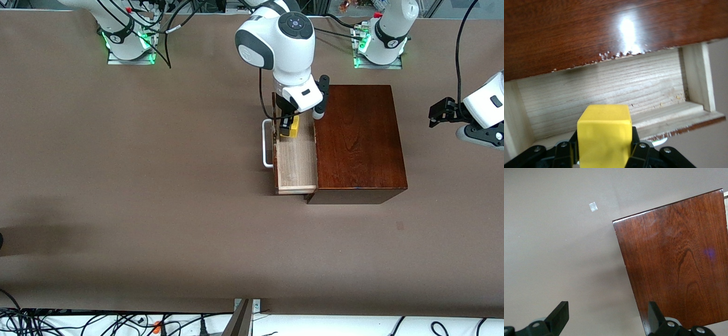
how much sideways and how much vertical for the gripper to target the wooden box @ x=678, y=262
Adjust 16.1 centimetres right and 2.6 centimetres up.
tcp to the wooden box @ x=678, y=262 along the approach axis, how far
17.0 centimetres forward.
